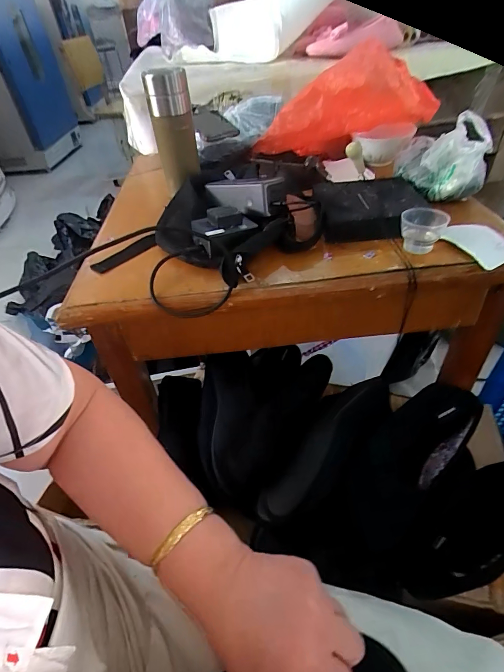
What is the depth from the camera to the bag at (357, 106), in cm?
65.9
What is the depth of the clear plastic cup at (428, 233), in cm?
48.3
